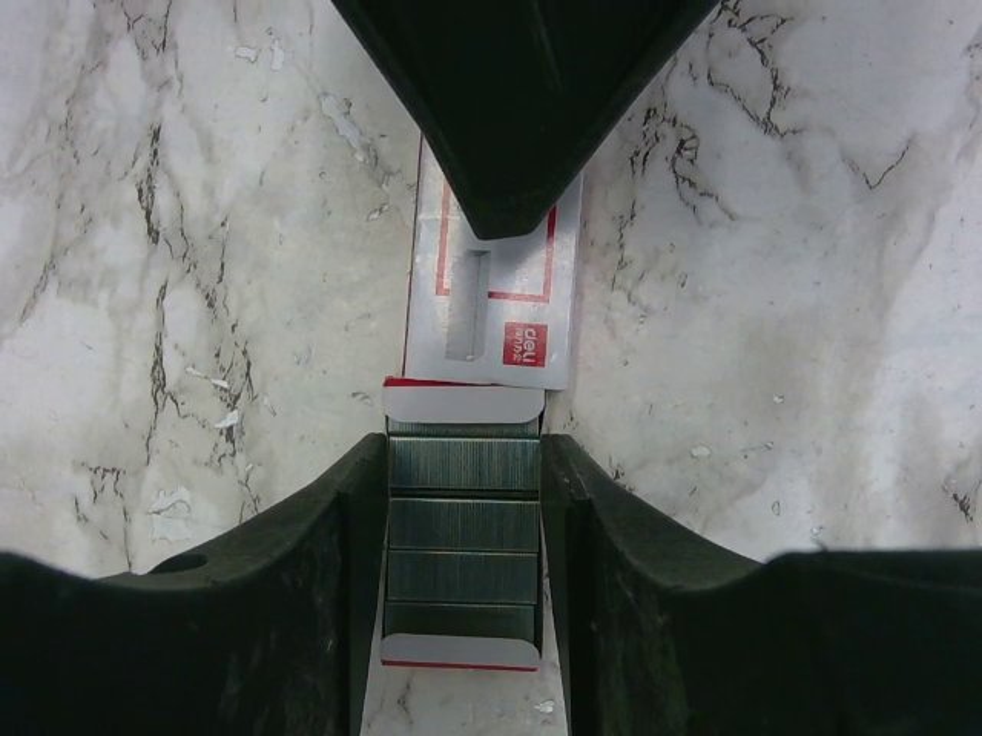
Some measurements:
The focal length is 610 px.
What is the fingertip distance to the small white box seen at 488,299? I need it in cm.
3.6
